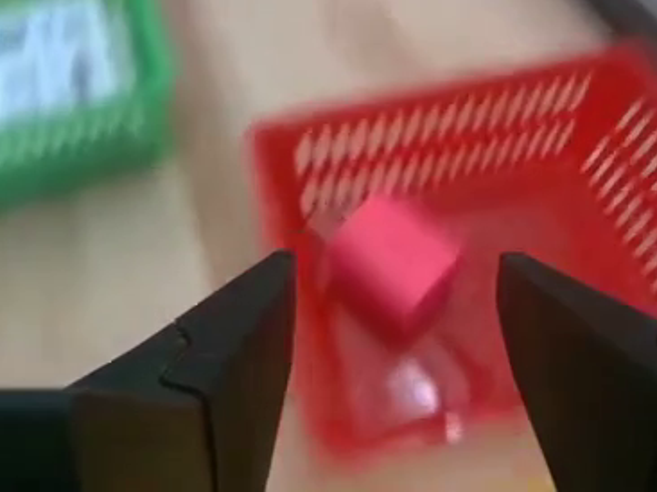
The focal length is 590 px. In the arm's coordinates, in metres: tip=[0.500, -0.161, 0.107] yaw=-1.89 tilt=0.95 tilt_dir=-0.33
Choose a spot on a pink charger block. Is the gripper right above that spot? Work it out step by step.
Pink charger block: at (390, 252)
Where the gripper would land: (369, 409)
Error right in the image ≈ 0.006 m
Error up in the image ≈ 0.044 m
Image right, in the arm's axes = (cos(yaw), sin(yaw)) = (cos(-1.89), sin(-1.89)) = (-0.314, -0.949)
Image up, in the arm's axes = (-sin(yaw), cos(yaw)) = (0.949, -0.314)
Move = error right · image right + error up · image up = 0.006 · (-0.314, -0.949) + 0.044 · (0.949, -0.314) = (0.040, -0.020) m
Goal = tip + move = (0.500, -0.161) + (0.040, -0.020) = (0.540, -0.181) m
Length of the move = √(0.040² + (-0.020)²) = 0.045 m
Lined up (within 0.02 m)? 0.045 ≥ 0.02, so no
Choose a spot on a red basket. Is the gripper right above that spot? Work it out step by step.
Red basket: at (562, 160)
Where the gripper would land: (369, 409)
Error right in the image ≈ 0.084 m
Error up in the image ≈ 0.099 m
Image right, in the arm's axes = (cos(yaw), sin(yaw)) = (cos(-1.89), sin(-1.89)) = (-0.314, -0.949)
Image up, in the arm's axes = (-sin(yaw), cos(yaw)) = (0.949, -0.314)
Move = error right · image right + error up · image up = 0.084 · (-0.314, -0.949) + 0.099 · (0.949, -0.314) = (0.068, -0.111) m
Goal = tip + move = (0.500, -0.161) + (0.068, -0.111) = (0.568, -0.272) m
Length of the move = √(0.068² + (-0.111)²) = 0.130 m
Lined up (within 0.02 m)? 0.130 ≥ 0.02, so no
